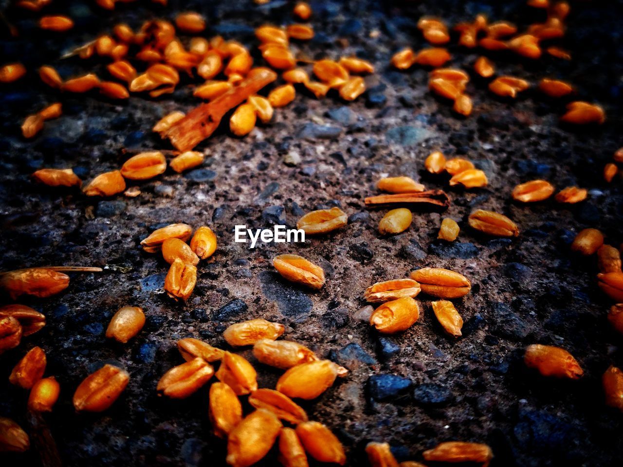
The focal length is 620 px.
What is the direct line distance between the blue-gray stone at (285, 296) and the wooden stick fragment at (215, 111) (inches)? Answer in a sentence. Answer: It's about 1.2 in.
